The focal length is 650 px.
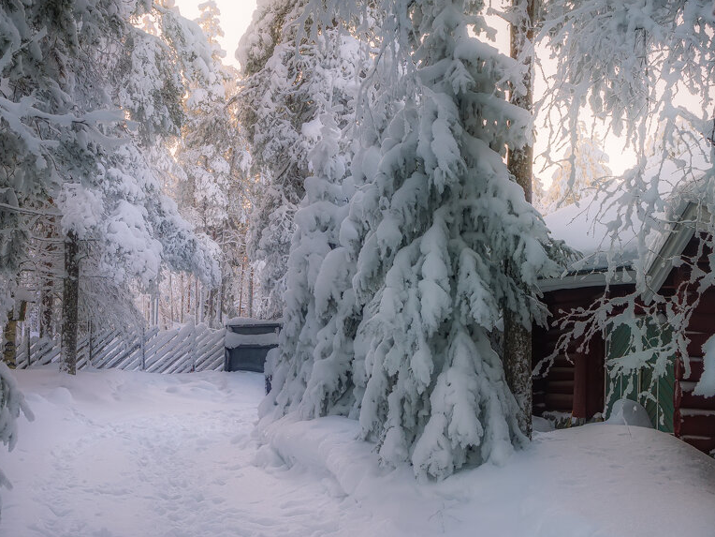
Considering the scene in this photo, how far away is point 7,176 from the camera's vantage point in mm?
6526

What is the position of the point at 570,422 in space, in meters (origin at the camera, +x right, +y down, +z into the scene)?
(3.76, 2.73, 11.58)

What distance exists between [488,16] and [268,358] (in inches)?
364

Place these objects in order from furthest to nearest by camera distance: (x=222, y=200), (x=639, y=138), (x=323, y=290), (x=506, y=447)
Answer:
(x=222, y=200) → (x=323, y=290) → (x=506, y=447) → (x=639, y=138)

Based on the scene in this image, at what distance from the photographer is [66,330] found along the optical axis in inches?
624

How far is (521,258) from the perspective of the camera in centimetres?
771

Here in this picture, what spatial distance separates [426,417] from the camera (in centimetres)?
776

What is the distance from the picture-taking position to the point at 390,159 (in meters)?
7.85

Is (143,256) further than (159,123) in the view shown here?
Yes

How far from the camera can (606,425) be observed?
27.6ft

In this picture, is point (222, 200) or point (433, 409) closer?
point (433, 409)

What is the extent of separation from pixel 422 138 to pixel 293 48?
9974 millimetres

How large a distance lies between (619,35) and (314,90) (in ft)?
37.3

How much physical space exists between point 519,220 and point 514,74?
1780mm

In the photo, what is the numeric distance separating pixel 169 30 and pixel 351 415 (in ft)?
24.6

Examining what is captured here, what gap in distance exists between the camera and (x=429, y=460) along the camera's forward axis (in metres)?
7.23

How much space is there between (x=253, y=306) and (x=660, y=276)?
35052 millimetres

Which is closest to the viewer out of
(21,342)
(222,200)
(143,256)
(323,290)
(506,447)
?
(506,447)

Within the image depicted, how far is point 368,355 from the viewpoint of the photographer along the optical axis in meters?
8.17

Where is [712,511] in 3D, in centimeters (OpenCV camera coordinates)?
(308, 211, 573)

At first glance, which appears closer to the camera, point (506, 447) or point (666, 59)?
point (666, 59)

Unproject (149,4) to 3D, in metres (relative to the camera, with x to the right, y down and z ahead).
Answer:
(-2.70, -3.41, 8.32)

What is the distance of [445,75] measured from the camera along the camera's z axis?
788cm
